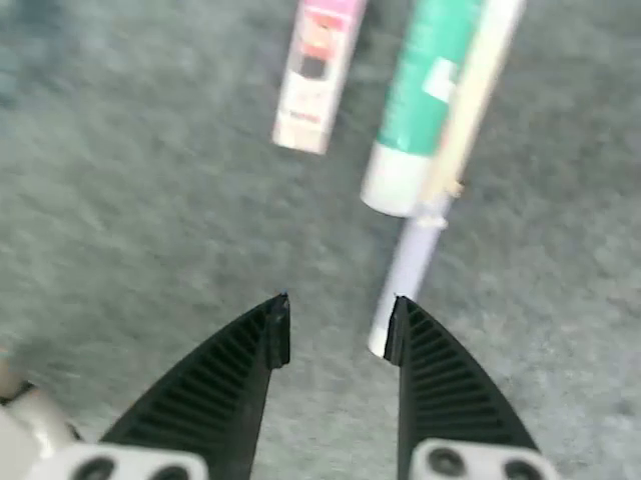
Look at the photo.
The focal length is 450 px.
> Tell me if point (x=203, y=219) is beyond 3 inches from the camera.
yep
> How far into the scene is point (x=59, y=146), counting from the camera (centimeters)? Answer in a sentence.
The depth of point (x=59, y=146) is 16.3 centimeters.
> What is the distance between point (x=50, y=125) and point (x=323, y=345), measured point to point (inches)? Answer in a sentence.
The estimated distance from point (x=323, y=345) to point (x=50, y=125) is 5.3 inches.
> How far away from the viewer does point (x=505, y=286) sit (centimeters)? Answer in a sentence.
In this image, the depth of point (x=505, y=286) is roughly 19.0 centimeters.
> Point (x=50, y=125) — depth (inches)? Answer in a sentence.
The camera is separated from point (x=50, y=125) by 6.3 inches.
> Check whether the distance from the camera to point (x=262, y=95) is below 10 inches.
yep
